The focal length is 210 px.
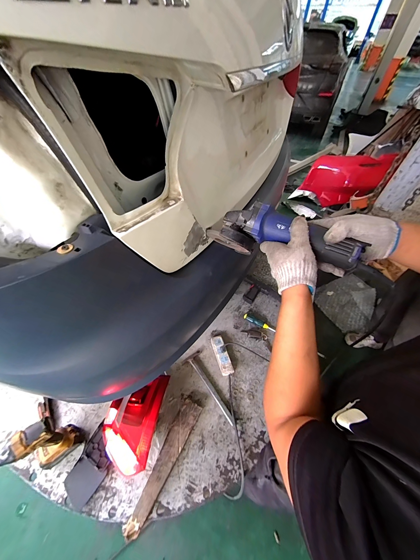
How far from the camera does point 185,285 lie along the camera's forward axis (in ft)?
1.40

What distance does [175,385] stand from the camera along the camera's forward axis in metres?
0.87

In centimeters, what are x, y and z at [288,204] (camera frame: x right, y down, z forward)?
(93.9, -90.8, 253.1)

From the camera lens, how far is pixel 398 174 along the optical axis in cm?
123.9

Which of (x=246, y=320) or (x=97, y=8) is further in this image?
(x=246, y=320)

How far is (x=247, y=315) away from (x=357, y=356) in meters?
0.96

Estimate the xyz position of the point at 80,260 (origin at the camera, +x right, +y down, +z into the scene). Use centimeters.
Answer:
(-15.5, -2.3, 25.1)

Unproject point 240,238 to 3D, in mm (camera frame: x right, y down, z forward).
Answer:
(57, -77, 392)

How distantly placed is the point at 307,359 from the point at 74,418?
2.944ft

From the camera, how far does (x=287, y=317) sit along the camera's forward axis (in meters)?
0.35

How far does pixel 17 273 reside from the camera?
0.23m

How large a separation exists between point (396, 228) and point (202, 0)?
557 mm

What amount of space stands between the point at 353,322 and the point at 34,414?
79.08 inches

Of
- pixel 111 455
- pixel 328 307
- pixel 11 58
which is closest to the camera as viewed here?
pixel 11 58

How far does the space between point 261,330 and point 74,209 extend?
92.2 cm

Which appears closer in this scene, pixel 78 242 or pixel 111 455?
pixel 78 242

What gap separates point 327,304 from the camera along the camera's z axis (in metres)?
1.75

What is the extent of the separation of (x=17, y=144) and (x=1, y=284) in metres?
0.15

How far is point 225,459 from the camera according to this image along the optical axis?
726 millimetres

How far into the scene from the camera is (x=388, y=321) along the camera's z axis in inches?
49.75

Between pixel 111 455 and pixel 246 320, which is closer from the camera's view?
pixel 111 455

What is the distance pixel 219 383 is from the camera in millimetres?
881

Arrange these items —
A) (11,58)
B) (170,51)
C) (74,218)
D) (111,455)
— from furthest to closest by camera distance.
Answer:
(111,455), (74,218), (170,51), (11,58)
